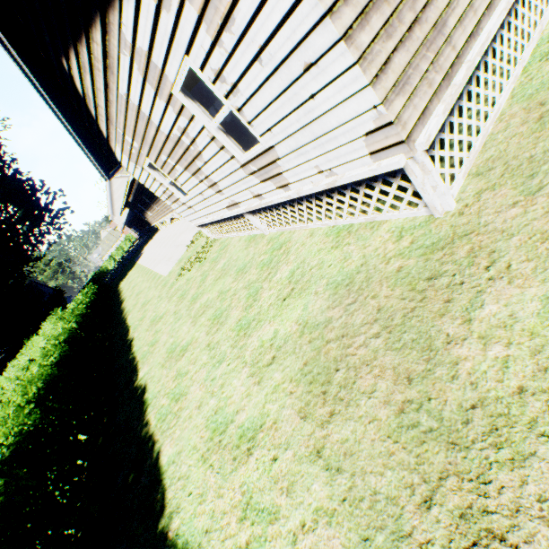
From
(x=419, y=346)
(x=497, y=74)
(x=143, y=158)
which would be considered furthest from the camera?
(x=143, y=158)

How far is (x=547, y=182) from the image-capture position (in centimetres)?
301

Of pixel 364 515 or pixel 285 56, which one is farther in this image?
pixel 285 56

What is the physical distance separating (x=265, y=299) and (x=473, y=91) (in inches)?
180

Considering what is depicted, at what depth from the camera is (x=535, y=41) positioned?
4.58m

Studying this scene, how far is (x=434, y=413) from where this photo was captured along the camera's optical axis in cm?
246

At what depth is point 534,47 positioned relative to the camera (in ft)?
15.0

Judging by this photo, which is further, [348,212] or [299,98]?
[348,212]

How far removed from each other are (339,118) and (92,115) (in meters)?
7.64

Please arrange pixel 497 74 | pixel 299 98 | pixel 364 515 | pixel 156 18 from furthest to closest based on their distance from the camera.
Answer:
pixel 497 74, pixel 156 18, pixel 299 98, pixel 364 515

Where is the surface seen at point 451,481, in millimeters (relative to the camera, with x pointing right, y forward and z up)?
(1330, 2108, -1550)

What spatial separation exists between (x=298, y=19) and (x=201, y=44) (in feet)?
5.07

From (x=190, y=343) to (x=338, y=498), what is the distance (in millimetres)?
5466

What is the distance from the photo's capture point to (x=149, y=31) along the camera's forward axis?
13.1ft

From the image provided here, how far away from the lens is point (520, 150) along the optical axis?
3520 millimetres

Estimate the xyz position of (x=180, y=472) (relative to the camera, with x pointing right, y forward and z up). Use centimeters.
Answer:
(-146, 446, -310)

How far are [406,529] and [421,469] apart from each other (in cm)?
43

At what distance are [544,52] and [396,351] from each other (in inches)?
202

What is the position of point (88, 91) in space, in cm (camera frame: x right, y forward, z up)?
(-430, 678, 422)

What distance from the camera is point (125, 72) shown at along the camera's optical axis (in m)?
5.18

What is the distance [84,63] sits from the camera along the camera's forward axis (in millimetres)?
5732

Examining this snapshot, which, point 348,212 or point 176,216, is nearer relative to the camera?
point 348,212

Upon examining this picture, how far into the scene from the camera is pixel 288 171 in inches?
194
